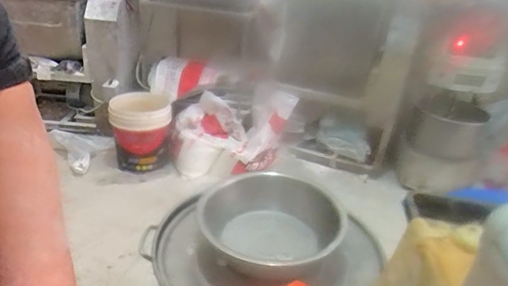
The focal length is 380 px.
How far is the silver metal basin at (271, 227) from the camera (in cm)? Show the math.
Edges: (198, 224), (347, 224)
Real size ~ 33.8 cm
Apparent size = 347 - 198 = 149 px
Distance from the camera = focal length * real size / apparent size = 380 * 33.8 / 149 = 86.2 cm
